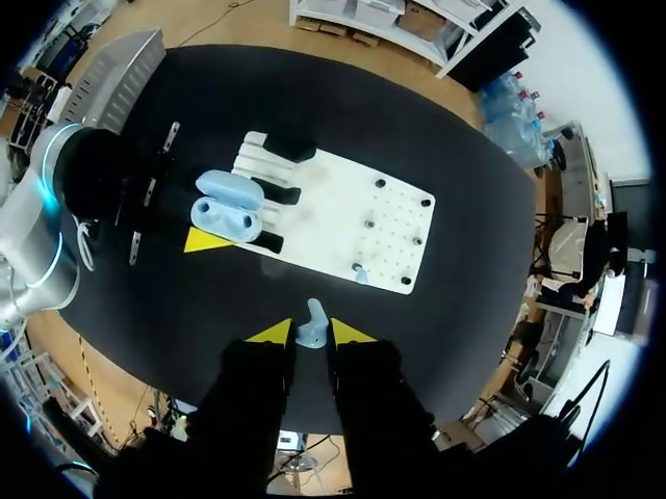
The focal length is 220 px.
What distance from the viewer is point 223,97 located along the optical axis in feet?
0.86

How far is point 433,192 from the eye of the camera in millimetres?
313

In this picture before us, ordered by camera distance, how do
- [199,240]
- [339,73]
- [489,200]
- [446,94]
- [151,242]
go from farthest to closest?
[446,94] → [489,200] → [339,73] → [151,242] → [199,240]

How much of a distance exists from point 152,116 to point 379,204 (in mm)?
402

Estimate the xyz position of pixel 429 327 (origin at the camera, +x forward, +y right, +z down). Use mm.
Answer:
(322, 186, 146)

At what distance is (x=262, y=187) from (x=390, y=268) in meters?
0.20

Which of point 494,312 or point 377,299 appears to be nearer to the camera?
point 377,299

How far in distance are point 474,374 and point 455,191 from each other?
0.42 m

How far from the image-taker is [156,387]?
0.26 metres

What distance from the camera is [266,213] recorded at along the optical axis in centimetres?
27.6

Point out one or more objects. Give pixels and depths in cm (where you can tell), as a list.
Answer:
- open case (230, 203): 13.3 cm
- light-blue earbud (310, 323)

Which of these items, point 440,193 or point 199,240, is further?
point 440,193

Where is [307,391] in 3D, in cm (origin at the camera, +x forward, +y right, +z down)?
(30.0, -2.0, 24.4)

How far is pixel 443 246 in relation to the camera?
0.32m

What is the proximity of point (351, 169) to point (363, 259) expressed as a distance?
0.404 feet

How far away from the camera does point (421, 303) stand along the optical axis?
1.040 feet

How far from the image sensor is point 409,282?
29.6cm

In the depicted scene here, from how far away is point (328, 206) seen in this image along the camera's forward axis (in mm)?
286
